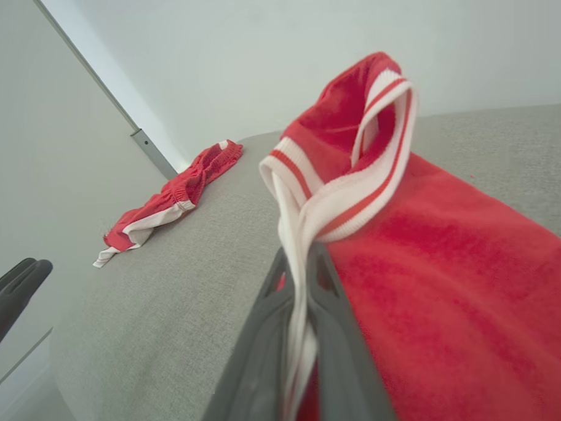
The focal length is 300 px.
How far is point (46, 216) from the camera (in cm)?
85.8
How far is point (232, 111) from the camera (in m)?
0.810
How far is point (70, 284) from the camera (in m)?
0.925
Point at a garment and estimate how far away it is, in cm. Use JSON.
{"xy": [175, 202], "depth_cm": 40.9}
